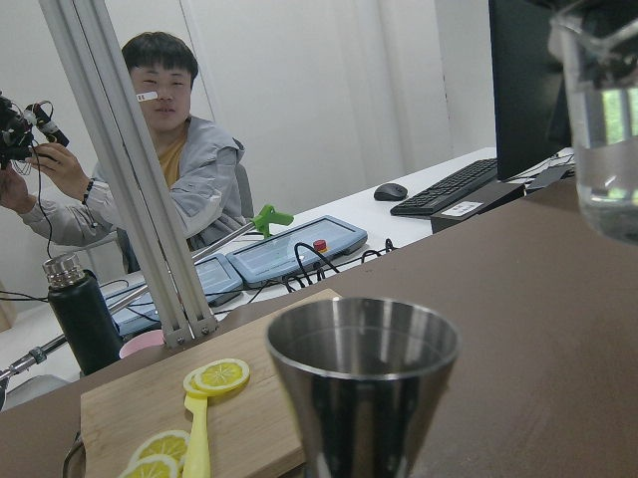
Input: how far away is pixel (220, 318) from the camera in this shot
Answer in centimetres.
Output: 86.9cm.
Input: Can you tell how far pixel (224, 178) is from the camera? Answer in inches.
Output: 53.4in.
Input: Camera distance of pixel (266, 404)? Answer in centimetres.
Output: 44.2cm.
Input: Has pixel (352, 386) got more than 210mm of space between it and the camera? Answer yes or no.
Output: No.
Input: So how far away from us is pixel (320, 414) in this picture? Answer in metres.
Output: 0.149m.
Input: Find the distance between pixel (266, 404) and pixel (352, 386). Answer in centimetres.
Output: 32.6cm.
